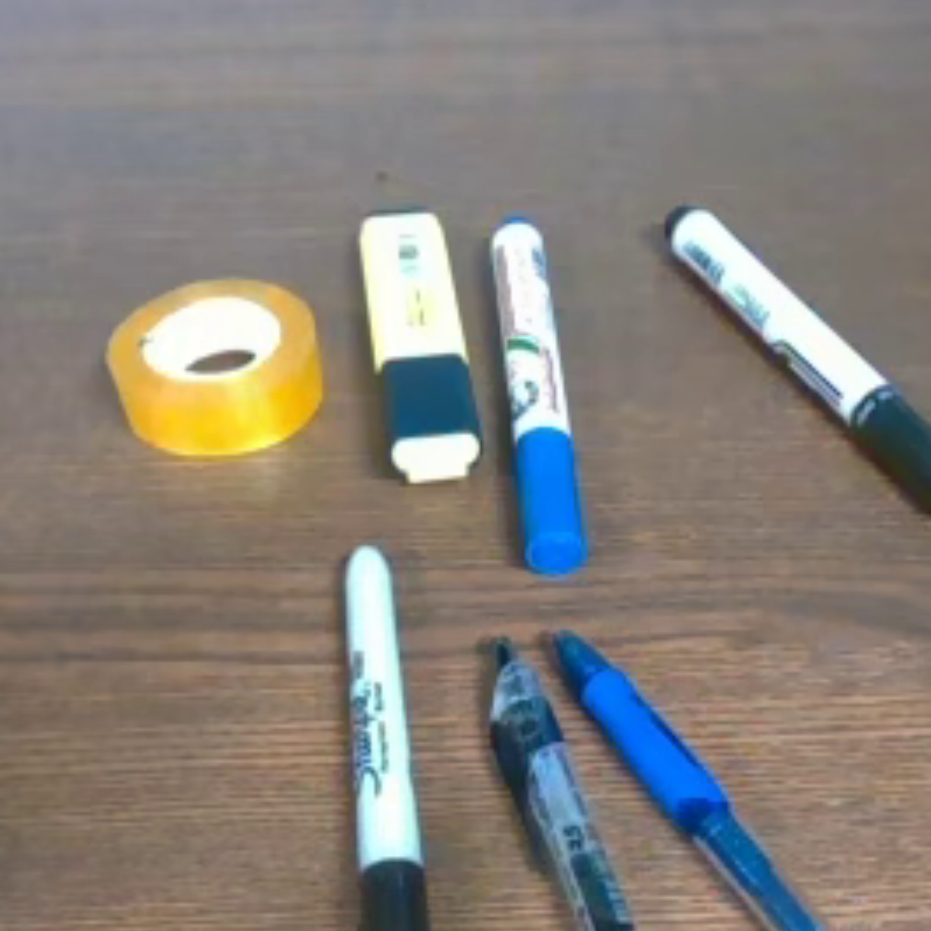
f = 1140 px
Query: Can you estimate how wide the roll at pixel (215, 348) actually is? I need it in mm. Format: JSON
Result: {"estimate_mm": 53}
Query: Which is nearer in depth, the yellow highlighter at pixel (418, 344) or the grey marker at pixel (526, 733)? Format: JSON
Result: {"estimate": "grey marker"}
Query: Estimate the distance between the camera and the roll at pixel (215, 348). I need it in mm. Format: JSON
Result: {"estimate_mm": 309}
